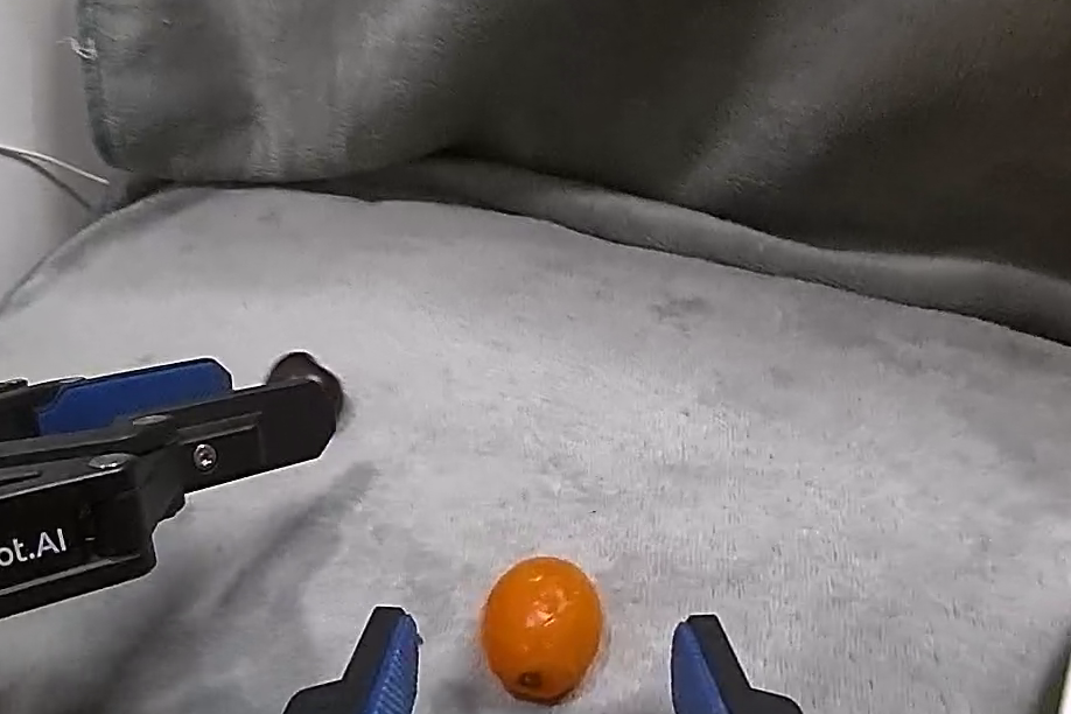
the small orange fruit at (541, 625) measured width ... 2.3 cm
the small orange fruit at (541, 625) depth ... 13.2 cm
